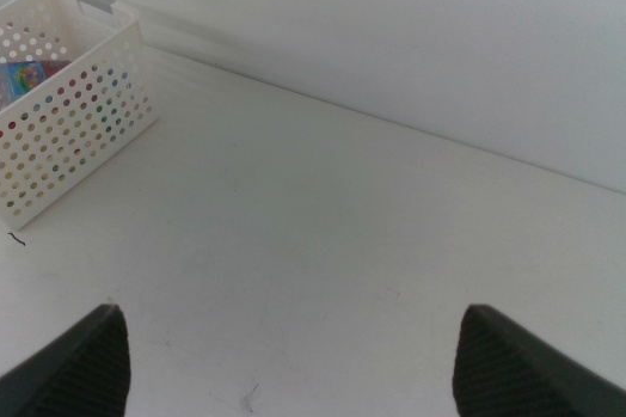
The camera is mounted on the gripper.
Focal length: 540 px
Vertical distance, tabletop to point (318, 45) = 8 cm
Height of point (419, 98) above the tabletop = 4 cm
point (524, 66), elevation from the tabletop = 12 cm
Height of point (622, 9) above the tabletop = 20 cm
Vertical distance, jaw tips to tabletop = 36 cm
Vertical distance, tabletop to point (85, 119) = 8 cm
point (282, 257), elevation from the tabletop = 0 cm
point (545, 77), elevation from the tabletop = 11 cm
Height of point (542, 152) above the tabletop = 2 cm
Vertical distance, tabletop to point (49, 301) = 0 cm
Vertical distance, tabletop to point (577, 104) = 9 cm
